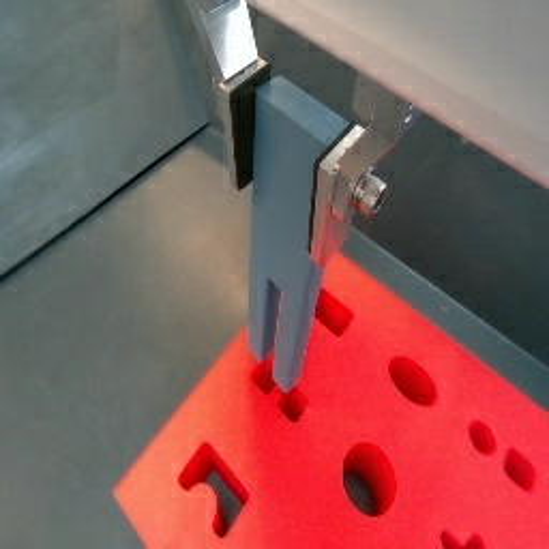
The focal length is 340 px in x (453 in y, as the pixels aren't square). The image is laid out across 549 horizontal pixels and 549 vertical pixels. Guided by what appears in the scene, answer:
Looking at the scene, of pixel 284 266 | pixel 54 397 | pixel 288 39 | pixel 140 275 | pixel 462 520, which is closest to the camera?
pixel 284 266

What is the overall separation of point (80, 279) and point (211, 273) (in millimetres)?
137

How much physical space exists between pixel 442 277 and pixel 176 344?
278mm

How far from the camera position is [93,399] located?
0.945 feet

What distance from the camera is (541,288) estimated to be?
302mm

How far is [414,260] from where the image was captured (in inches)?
14.45

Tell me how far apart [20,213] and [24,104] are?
93 mm

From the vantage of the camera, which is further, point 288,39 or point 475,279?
point 288,39

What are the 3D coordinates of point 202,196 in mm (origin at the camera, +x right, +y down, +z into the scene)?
(-82, -74, 420)

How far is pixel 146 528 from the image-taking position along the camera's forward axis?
0.199 metres

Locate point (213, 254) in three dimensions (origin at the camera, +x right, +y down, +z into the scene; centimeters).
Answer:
(-6.1, -1.7, 37.4)

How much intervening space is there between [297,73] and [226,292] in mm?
213

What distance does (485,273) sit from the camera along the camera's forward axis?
12.86 inches

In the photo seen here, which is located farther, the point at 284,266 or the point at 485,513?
the point at 485,513

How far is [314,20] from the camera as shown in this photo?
8.3 cm

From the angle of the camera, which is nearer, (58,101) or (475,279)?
(475,279)

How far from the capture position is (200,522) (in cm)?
20.2

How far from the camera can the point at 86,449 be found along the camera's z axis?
268 mm

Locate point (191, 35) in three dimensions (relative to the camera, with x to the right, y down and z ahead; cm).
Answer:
(-10.5, -24.7, 45.7)

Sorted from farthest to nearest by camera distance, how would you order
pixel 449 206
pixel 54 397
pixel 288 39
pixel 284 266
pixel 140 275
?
pixel 288 39 → pixel 140 275 → pixel 449 206 → pixel 54 397 → pixel 284 266

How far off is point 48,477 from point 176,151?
323 mm

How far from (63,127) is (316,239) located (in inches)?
15.10

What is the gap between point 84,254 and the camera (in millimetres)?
368
